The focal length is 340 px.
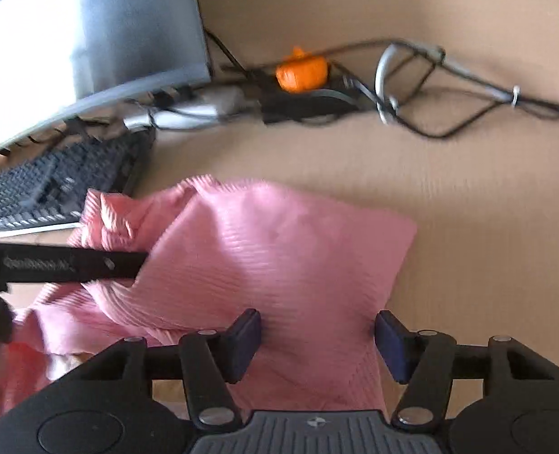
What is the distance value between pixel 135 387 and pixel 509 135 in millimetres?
364

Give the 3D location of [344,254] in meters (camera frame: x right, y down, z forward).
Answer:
(0.034, 0.014, 0.173)

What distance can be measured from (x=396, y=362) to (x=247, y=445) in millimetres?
64

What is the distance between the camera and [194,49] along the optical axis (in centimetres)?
28.2

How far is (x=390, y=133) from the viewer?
0.318m

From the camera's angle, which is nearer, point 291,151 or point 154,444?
point 154,444

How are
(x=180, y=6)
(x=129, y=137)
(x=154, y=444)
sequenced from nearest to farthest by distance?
(x=154, y=444), (x=180, y=6), (x=129, y=137)

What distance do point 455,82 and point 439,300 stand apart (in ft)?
0.909

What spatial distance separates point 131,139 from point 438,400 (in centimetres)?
38.8

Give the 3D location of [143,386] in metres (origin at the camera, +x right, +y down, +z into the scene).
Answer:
(-0.031, 0.035, 0.065)

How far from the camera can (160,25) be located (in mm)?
275

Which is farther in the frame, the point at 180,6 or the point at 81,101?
the point at 81,101

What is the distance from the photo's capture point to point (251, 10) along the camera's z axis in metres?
0.357

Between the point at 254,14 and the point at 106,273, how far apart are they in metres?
0.353

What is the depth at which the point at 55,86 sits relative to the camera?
14.19 inches

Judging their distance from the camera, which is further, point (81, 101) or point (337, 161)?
point (81, 101)

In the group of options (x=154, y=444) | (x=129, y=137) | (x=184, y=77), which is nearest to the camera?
(x=154, y=444)

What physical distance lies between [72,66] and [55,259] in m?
0.312

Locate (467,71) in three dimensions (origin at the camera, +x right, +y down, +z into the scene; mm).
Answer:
(213, -186, 317)

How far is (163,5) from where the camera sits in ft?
0.851

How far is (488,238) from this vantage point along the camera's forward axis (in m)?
0.205

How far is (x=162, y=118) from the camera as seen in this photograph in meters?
0.434

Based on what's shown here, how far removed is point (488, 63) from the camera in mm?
299
